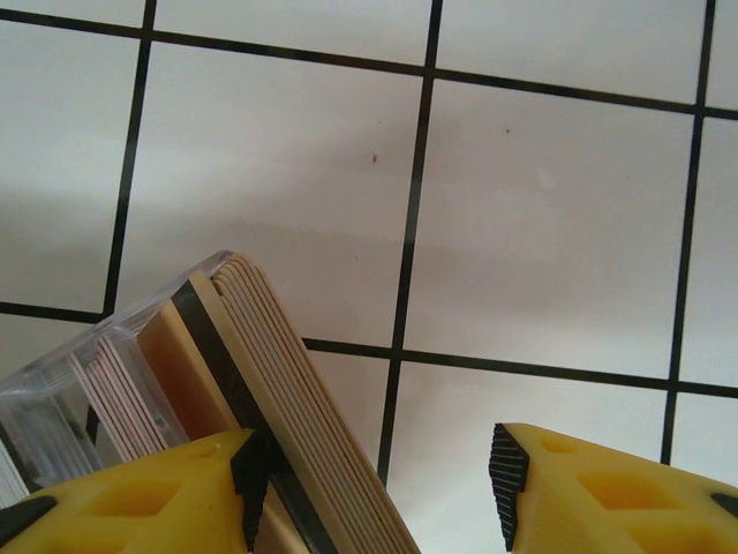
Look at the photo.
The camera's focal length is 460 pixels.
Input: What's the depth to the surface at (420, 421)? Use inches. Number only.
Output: 6.2
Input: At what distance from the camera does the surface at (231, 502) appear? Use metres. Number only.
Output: 0.075
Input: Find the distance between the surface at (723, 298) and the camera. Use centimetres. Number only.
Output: 16.3
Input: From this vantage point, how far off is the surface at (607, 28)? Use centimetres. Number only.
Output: 16.4
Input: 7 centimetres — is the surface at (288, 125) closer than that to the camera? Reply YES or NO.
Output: NO
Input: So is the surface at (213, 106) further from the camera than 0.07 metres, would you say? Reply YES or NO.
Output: YES
